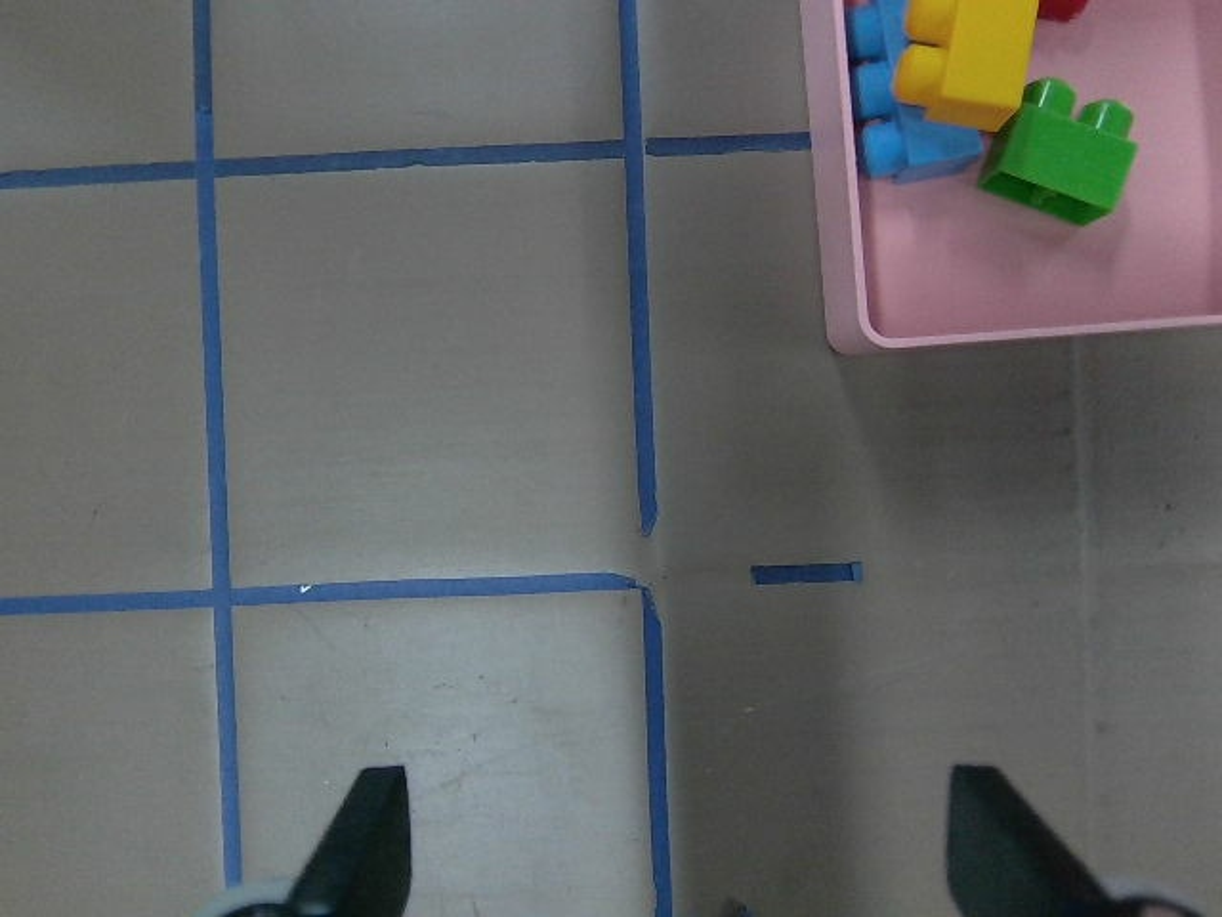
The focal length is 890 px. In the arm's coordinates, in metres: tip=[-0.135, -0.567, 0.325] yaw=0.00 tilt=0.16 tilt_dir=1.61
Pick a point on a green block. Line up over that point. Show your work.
Green block: at (1058, 155)
Going straight down, the gripper lands at: (648, 592)
Gap right in the image ≈ 0.213 m
Gap up in the image ≈ 0.222 m
Image right, in the arm's axes = (cos(yaw), sin(yaw)) = (cos(0.00), sin(0.00)) = (1.000, 0.000)
Image up, in the arm's axes = (-sin(yaw), cos(yaw)) = (0.000, 1.000)
Move = gap right × image right + gap up × image up = 0.213 × (1.000, 0.000) + 0.222 × (0.000, 1.000) = (0.213, 0.222) m
Target = tip + move = (-0.135, -0.567) + (0.213, 0.222) = (0.078, -0.345) m
Length of the move = √(0.213² + 0.222²) = 0.308 m
Already lined up (within 0.02 m)? 0.308 ≥ 0.02, so no
